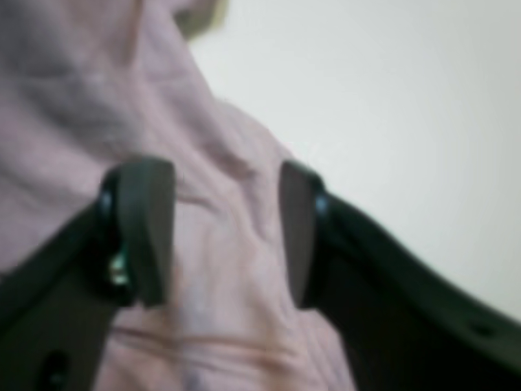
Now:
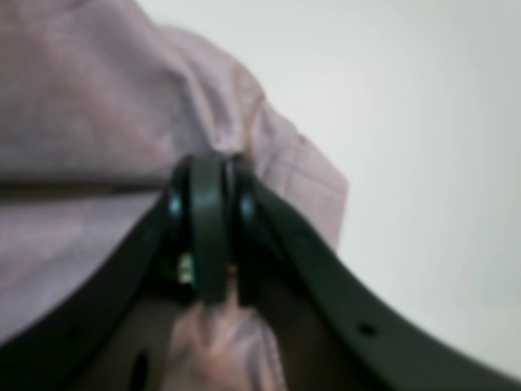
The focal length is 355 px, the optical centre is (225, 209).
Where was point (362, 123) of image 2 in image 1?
[423, 204]
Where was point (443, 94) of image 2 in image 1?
[462, 194]
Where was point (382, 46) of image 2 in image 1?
[436, 166]
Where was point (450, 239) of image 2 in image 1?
[459, 273]
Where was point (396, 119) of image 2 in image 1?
[439, 204]
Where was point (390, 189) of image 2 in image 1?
[433, 240]
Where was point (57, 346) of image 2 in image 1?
on the gripper
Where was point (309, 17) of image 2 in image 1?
[405, 148]
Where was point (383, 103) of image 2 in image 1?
[434, 194]
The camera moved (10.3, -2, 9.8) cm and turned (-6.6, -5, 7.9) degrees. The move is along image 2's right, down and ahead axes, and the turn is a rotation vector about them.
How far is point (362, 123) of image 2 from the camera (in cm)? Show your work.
Match in image 1: (423, 204)
Lens distortion: small
Without the rotation = (423, 204) rotated by (6.6, 5, -7.9) degrees = (463, 130)
Parallax in x = 463 - 362 = 101 px
Pixels from centre = 463 - 225 = 238 px
Depth = (focal length * move right - pixels from centre * move ahead) / parallax = (355 * 10.3 - 238 * 9.8) / 101 = (3656.5 - 2332.4) / 101 = 1324.1 / 101 = 13.1 cm
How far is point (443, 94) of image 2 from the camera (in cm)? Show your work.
Match in image 1: (462, 194)
Lens distortion: small
Without the rotation = (462, 194) rotated by (6.6, 5, -7.9) degrees = (507, 113)
Parallax in x = 507 - 443 = 64 px
Pixels from centre = 507 - 225 = 282 px
Depth = (focal length * move right - pixels from centre * move ahead) / parallax = (355 * 10.3 - 282 * 9.8) / 64 = (3656.5 - 2763.6) / 64 = 892.9 / 64 = 14.0 cm
